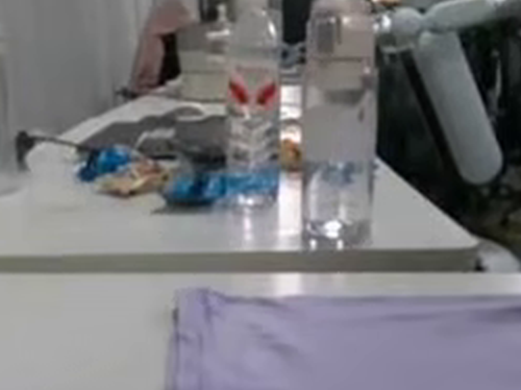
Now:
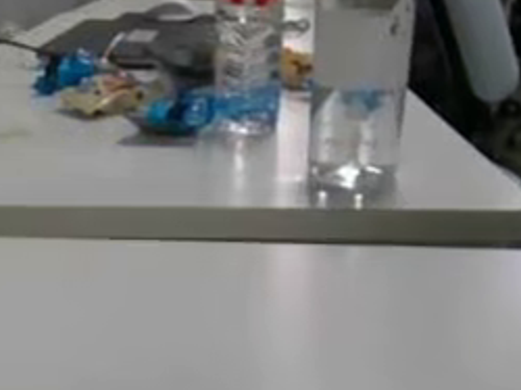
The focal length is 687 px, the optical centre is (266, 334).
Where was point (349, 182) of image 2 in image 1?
[333, 233]
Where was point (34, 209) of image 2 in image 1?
[91, 258]
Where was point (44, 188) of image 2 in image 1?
[97, 244]
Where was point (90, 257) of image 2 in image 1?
[138, 285]
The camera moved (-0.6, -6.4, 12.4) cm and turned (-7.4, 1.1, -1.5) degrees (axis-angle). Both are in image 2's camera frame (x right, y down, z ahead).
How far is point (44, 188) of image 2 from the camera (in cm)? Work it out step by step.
In image 1: (97, 244)
Lens distortion: small
With the camera's turn undone = (97, 244) rotated by (7.4, -1.1, 1.5) degrees = (82, 146)
Parallax in y = 146 - 188 = -42 px
Pixels from centre = 146 - 334 = -188 px
Depth = (focal length * move down - pixels from centre * move ahead) / parallax = (687 * (-6.4) - (-188) * 12.4) / (-42) = (-4396.8 - (-2331.2)) / (-42) = -2065.6 / (-42) = 49.2 cm
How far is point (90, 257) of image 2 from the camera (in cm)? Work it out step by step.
In image 1: (138, 285)
Lens distortion: small
With the camera's turn undone = (138, 285) rotated by (7.4, -1.1, 1.5) degrees = (124, 191)
Parallax in y = 191 - 257 = -66 px
Pixels from centre = 191 - 334 = -143 px
Depth = (focal length * move down - pixels from centre * move ahead) / parallax = (687 * (-6.4) - (-143) * 12.4) / (-66) = (-4396.8 - (-1773.2)) / (-66) = -2623.6 / (-66) = 39.8 cm
